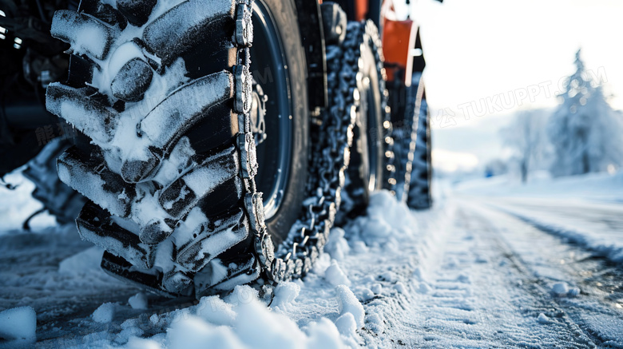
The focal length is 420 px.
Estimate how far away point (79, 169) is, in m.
1.652
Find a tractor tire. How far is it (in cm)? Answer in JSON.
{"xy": [365, 113], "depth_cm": 325.8}
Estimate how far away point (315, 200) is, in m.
2.491
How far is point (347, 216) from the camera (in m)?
3.468
